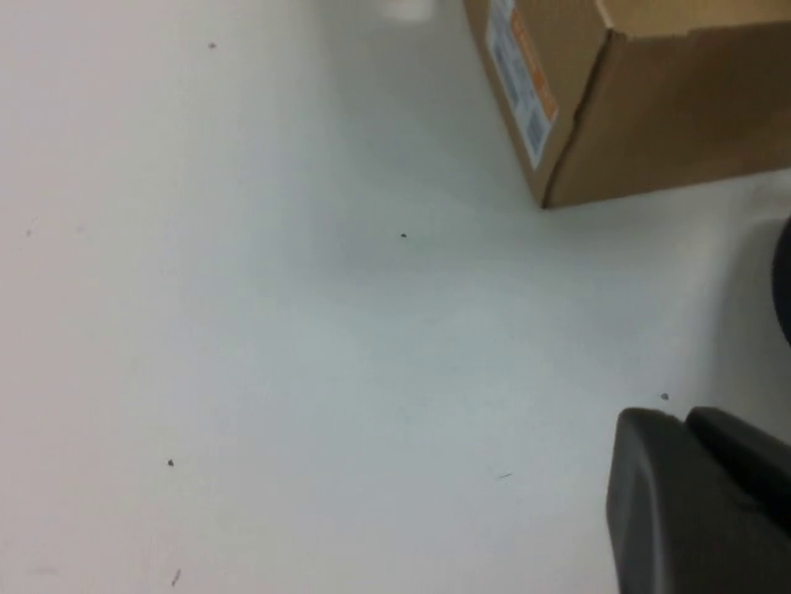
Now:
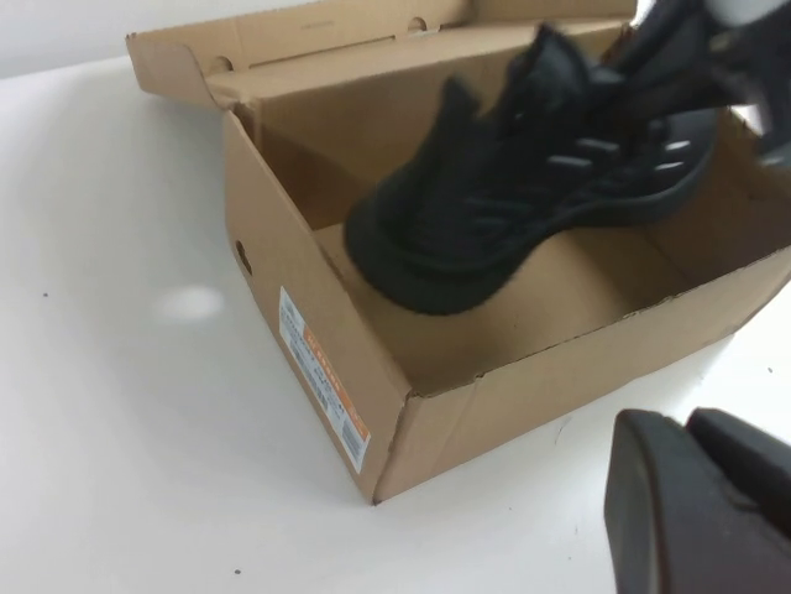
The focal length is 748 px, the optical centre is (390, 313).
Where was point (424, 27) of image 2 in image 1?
out of view
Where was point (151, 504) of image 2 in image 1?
[337, 164]
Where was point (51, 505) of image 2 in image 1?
[251, 147]
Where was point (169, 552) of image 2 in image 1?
[346, 205]
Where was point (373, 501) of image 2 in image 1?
[544, 203]
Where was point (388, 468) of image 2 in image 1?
[569, 148]
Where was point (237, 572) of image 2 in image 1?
[403, 234]
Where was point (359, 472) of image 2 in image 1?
[535, 167]
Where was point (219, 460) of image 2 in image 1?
[403, 143]
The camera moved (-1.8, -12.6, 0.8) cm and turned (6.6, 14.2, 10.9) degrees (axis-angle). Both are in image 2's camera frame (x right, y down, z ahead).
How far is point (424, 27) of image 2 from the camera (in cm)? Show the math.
Match in image 1: out of view, so can't triangulate
Estimated depth: about 67.2 cm
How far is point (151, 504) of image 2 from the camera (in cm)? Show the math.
Match in image 1: (337, 164)
Lens distortion: small
Without the rotation = (337, 164) rotated by (-6.6, -14.2, -10.9) degrees = (126, 278)
Disparity in y = 278 - 504 = -226 px
Pixels from centre = 278 - 313 = -35 px
Depth = (focal length * move down - pixels from centre * move ahead) / disparity = (748 * (-12.6) - (-35) * 0.8) / (-226) = (-9424.8 - (-28)) / (-226) = -9396.8 / (-226) = 41.6 cm
